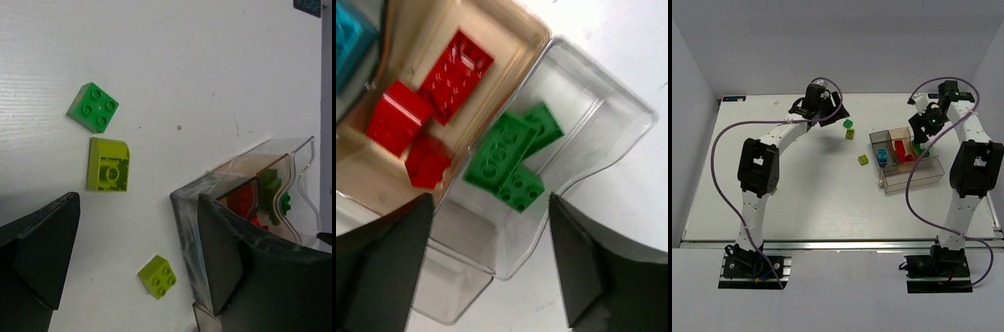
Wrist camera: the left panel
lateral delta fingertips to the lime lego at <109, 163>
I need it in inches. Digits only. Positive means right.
-1.1

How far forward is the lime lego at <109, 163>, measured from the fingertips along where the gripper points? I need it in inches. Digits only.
2.9

